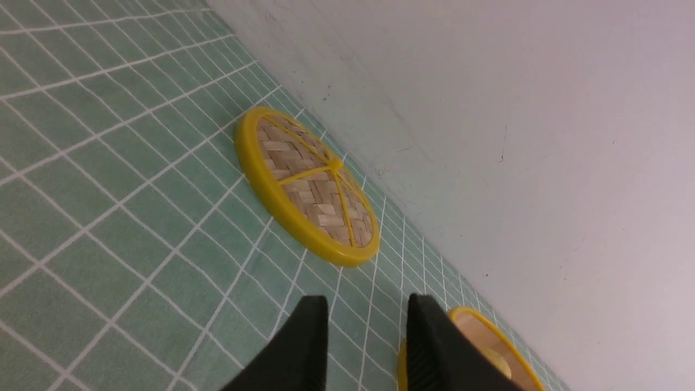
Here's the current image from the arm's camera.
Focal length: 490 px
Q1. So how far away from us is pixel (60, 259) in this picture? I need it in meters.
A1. The depth is 0.287 meters.

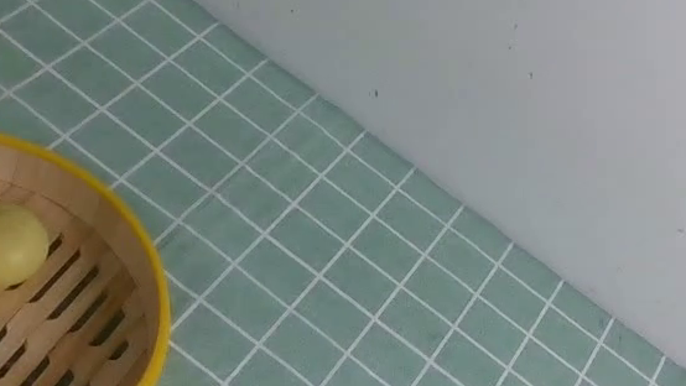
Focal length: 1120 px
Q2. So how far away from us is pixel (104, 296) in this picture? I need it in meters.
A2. The depth is 0.671 meters.

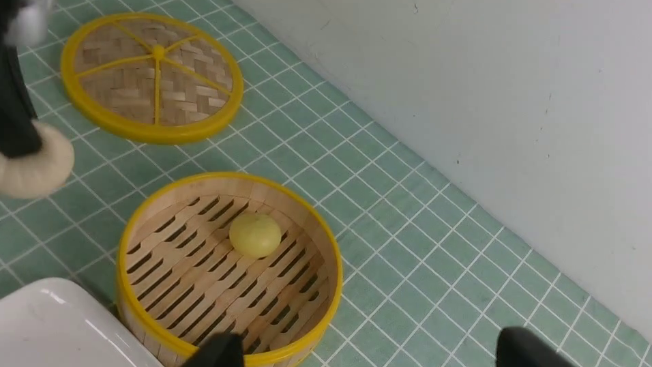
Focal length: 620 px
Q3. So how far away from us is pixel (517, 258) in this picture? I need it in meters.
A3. The depth is 0.834 meters.

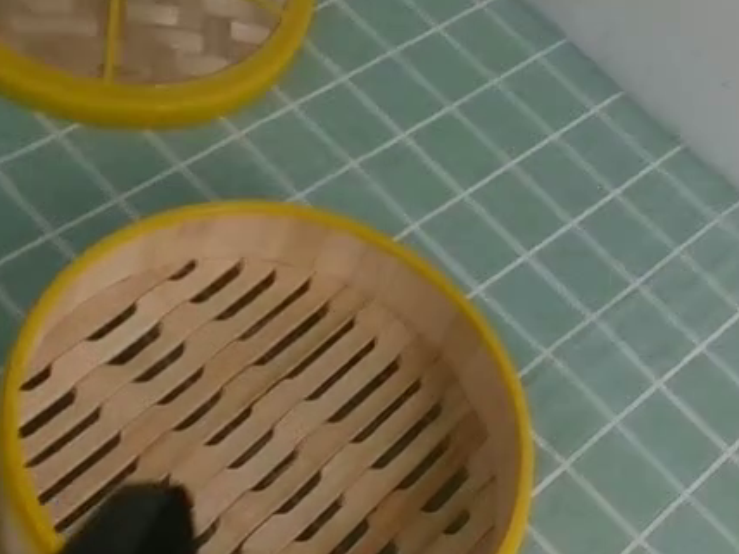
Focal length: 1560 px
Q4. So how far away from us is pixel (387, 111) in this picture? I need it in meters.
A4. The depth is 0.883 meters.

